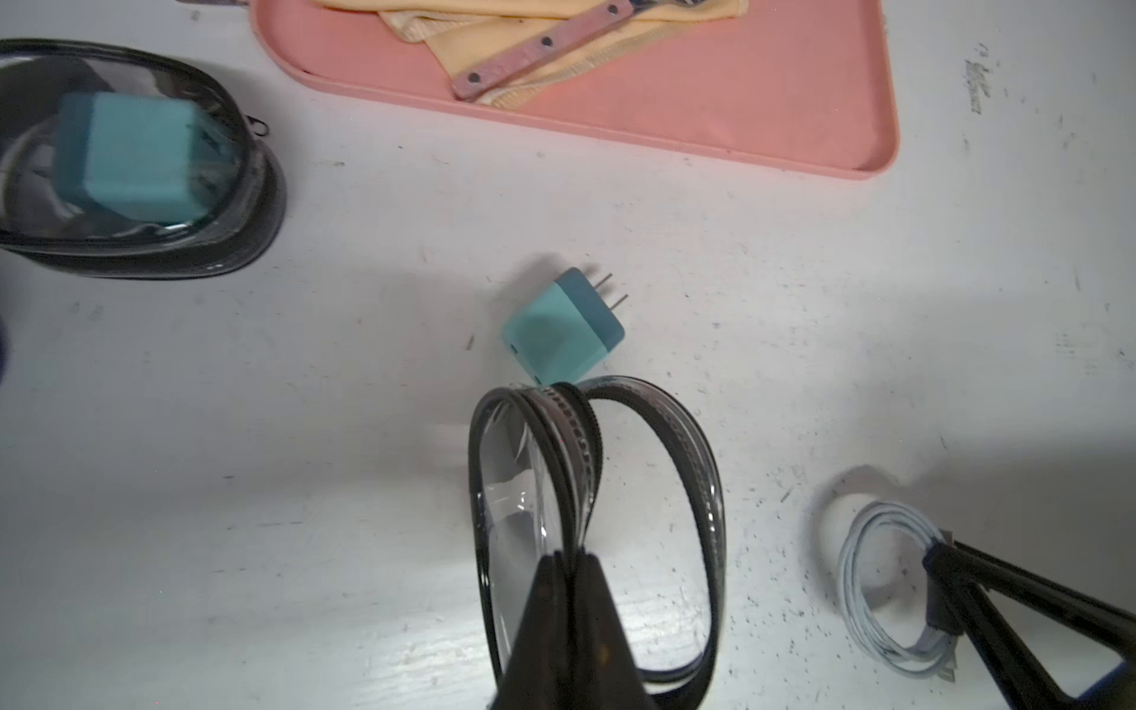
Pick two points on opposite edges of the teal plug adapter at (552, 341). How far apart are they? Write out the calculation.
Real size ~ 4.8 cm
Edge pixels: (523, 367), (603, 299)
Apparent size = sqrt((603 - 523)**2 + (367 - 299)**2) = 105 px
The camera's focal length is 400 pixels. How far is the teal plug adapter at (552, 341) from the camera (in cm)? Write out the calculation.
Depth = focal length * real size / apparent size = 400 * 4.8 / 105 = 18.3 cm
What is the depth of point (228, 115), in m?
0.16
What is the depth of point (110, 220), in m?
0.15
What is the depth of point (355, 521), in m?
0.17
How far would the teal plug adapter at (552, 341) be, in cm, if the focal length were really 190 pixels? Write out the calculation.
Depth = focal length * real size / apparent size = 190 * 4.8 / 105 = 8.7 cm
